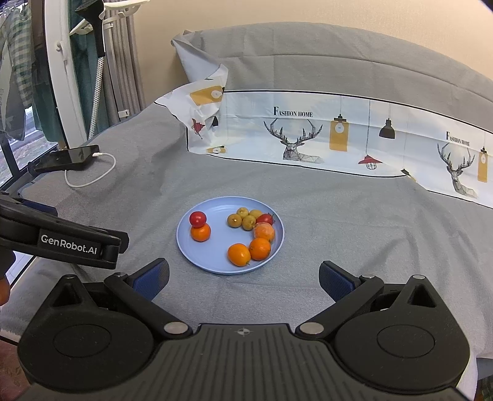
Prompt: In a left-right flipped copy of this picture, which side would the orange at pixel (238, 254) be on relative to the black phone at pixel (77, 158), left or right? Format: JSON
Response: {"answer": "left"}

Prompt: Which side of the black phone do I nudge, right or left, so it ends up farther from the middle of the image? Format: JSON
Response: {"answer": "right"}

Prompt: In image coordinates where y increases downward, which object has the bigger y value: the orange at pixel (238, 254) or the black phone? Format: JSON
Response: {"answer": "the orange"}

